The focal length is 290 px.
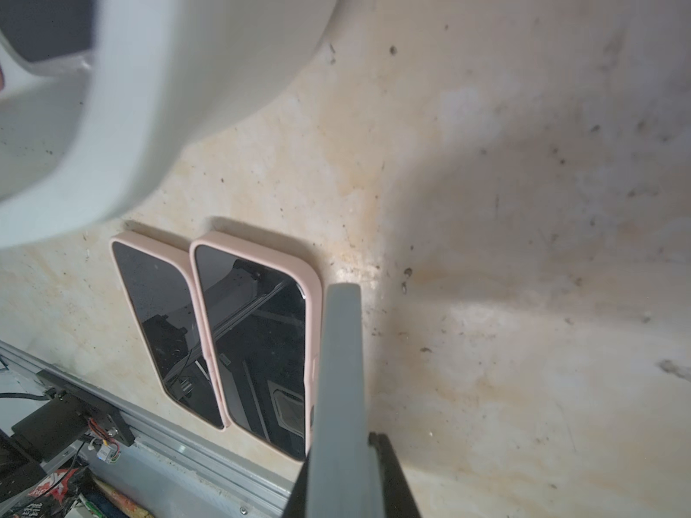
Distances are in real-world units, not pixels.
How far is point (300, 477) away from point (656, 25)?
0.120m

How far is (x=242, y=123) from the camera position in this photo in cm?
12.0

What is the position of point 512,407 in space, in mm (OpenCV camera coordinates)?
(71, 59, 120)

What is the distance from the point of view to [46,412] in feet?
1.241

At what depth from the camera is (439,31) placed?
82mm

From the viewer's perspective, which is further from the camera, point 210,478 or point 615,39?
point 210,478

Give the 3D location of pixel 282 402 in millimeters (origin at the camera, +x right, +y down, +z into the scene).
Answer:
(-40, 86, 184)

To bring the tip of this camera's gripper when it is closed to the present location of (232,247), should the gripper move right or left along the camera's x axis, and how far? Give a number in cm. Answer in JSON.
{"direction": "left", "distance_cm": 5.7}

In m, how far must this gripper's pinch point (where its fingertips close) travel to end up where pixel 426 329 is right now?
0.052

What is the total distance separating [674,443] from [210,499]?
0.447 m

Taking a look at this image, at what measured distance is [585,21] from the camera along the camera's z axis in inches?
2.73

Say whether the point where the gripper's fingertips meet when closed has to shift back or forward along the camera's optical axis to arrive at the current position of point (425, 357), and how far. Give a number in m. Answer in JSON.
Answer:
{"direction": "forward", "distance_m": 0.036}

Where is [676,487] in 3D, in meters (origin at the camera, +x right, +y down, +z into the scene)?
(0.124, 0.080, 0.103)

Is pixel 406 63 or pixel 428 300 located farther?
pixel 428 300

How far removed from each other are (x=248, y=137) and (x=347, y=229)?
0.054 m

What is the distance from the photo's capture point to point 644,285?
84 millimetres

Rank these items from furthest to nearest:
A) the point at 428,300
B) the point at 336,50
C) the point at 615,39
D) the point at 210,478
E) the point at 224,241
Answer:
the point at 210,478
the point at 224,241
the point at 428,300
the point at 336,50
the point at 615,39

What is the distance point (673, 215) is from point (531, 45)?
0.056 m

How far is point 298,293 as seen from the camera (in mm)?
136

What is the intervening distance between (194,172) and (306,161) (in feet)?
0.214

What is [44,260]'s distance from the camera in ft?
0.901

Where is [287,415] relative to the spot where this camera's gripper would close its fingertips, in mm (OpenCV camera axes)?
(-40, 41, 95)

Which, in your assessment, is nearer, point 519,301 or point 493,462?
point 519,301

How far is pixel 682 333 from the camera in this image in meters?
0.084

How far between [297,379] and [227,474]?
0.726 ft

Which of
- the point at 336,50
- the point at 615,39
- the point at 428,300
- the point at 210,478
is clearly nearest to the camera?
the point at 615,39

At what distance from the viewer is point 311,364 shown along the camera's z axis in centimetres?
15.4
